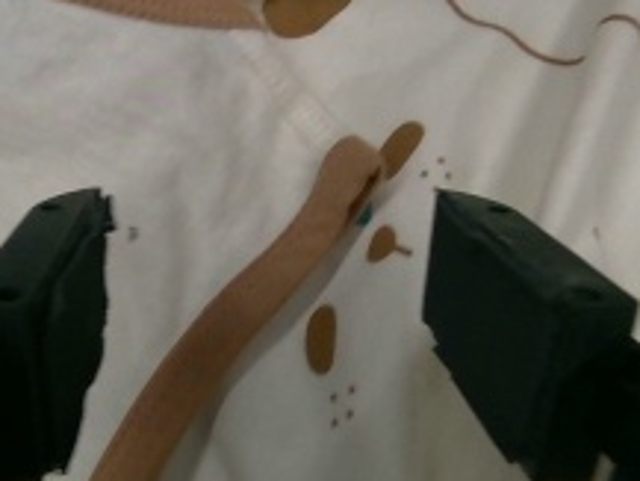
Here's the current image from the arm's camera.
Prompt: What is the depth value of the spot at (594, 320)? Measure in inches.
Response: 3.0

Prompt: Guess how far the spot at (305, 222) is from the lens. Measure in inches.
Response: 4.8

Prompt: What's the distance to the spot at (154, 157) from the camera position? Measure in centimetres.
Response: 13.3

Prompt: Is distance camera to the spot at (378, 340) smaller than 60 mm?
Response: no

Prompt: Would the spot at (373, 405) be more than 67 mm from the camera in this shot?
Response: yes

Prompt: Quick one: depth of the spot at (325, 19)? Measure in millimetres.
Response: 152

